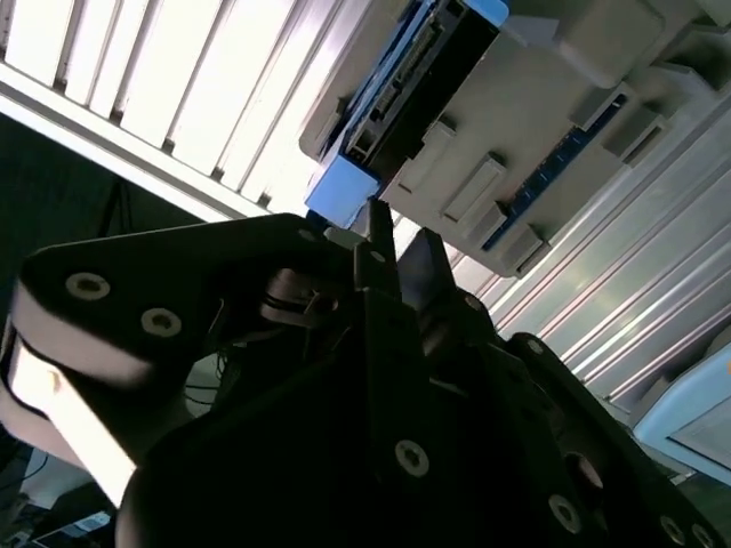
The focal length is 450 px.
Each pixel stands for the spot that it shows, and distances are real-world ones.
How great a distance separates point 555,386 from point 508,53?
9.74 inches

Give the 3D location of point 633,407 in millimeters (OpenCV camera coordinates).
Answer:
(281, 142, 467)

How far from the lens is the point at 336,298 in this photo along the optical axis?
114mm

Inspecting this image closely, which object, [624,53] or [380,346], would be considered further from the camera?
[624,53]

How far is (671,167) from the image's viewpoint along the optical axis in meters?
0.332

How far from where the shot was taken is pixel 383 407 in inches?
2.86

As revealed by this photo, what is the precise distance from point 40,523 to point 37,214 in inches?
49.39

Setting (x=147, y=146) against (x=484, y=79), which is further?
(x=147, y=146)

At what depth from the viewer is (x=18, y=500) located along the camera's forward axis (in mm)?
1807

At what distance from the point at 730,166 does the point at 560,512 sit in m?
0.374

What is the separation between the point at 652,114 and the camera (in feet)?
0.951

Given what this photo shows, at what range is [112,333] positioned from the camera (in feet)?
0.225

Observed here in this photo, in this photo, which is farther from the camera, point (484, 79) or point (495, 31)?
point (484, 79)

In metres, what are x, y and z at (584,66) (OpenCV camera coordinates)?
(0.083, -0.077, 0.170)

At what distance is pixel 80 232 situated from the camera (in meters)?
1.282

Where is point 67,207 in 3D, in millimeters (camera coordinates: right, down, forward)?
(-821, -175, 1243)

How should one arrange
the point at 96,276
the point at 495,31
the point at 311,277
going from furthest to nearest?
the point at 495,31 > the point at 311,277 > the point at 96,276

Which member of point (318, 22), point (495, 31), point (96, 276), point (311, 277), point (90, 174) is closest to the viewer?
point (96, 276)

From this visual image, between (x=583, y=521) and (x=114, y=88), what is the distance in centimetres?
36.2

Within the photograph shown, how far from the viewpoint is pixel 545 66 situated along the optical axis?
0.293 metres

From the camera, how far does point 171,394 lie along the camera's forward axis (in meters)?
0.076

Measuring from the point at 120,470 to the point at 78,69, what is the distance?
13.21 inches
